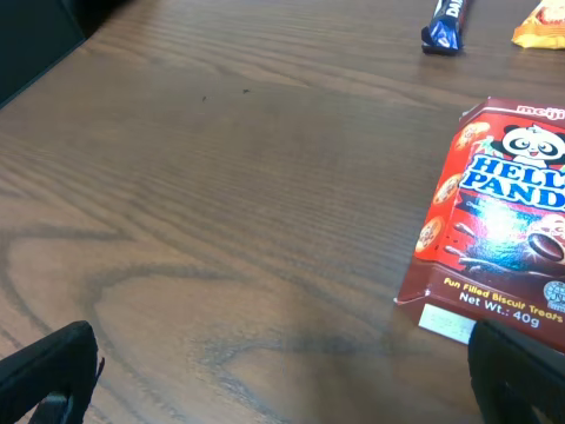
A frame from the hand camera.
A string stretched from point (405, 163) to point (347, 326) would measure 122 mm.
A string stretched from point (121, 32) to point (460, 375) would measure 471 mm.
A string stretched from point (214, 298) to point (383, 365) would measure 99 mm.
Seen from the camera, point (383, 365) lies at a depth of 190 mm.
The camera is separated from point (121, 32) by 438 mm.
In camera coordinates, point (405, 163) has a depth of 263 mm.
